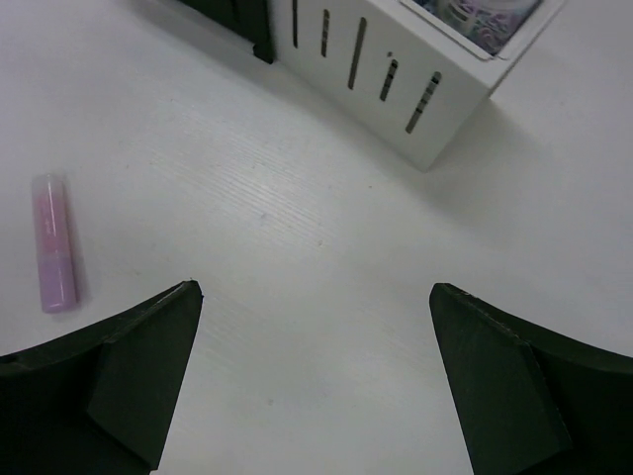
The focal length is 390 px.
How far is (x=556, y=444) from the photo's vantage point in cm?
7.1

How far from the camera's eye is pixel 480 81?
0.230 metres

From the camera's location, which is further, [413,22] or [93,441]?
[413,22]

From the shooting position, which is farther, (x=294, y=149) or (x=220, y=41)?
(x=220, y=41)

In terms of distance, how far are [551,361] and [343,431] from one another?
0.253 metres

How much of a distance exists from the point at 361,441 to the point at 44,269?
27.6 centimetres

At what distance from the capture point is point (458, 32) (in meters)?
0.249

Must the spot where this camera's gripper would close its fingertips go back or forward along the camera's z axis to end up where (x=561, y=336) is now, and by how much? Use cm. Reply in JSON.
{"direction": "back", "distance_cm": 5.9}

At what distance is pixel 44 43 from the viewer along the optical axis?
366 millimetres

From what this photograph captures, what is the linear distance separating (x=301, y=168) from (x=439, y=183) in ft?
0.408

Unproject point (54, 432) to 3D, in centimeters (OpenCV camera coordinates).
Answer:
(-4.6, 3.5, 6.9)

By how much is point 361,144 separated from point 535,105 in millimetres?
178

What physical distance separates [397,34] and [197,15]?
234 mm

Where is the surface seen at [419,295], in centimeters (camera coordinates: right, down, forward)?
(8.8, 4.9, 32.1)

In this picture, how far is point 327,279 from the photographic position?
12.65 inches

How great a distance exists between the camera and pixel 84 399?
0.253ft

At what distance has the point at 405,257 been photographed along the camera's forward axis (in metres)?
0.329

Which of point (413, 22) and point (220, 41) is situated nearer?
point (413, 22)

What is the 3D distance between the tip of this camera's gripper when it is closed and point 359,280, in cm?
17.8

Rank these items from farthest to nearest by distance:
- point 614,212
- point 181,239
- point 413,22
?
point 614,212, point 181,239, point 413,22

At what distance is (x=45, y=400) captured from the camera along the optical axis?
6.6 cm

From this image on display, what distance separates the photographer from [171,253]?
0.321 meters

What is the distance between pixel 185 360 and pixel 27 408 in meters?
0.074

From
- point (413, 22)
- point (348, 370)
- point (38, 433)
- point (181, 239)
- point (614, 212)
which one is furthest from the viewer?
point (614, 212)

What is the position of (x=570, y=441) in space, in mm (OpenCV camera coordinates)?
(45, 36, 67)

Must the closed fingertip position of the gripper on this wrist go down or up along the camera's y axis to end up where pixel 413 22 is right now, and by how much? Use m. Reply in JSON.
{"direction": "up", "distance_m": 0.151}

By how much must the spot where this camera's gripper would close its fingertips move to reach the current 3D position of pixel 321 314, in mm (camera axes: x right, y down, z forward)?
(7, 42, 165)
